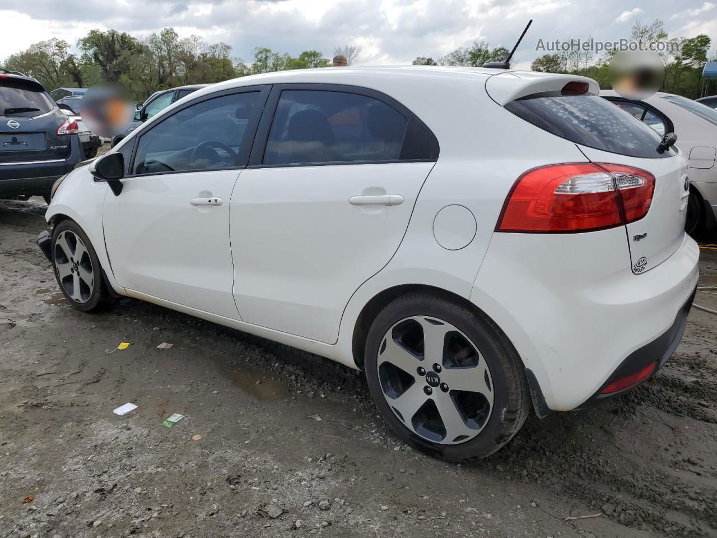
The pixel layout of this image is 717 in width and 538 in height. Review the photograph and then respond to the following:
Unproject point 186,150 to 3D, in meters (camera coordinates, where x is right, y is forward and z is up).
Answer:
(-1.02, 3.34, 0.70)

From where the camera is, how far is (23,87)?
288 inches

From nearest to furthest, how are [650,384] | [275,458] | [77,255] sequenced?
[275,458]
[650,384]
[77,255]

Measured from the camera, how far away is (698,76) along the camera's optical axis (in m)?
28.0

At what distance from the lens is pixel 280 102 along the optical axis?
2895 mm

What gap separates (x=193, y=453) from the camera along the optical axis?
2.56 m

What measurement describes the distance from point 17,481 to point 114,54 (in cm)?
7521

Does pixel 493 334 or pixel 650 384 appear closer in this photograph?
pixel 493 334

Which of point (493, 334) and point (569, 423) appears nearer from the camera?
point (493, 334)

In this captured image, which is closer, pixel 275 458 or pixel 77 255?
pixel 275 458

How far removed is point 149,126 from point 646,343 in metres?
3.04

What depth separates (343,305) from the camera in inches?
99.7

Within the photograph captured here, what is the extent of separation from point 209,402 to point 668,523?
2.18 m

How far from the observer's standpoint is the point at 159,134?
3.50 meters

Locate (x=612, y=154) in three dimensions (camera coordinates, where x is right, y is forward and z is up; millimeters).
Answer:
(969, 2141, 435)

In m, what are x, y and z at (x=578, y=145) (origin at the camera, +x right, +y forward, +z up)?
(0.83, 2.11, 0.46)

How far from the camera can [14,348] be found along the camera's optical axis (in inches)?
147

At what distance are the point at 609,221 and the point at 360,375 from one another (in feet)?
5.83

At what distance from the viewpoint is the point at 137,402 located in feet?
9.96

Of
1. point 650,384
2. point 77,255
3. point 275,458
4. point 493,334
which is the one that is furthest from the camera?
point 77,255

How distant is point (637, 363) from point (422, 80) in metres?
1.42

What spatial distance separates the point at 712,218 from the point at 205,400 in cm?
497

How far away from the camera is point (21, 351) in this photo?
145 inches
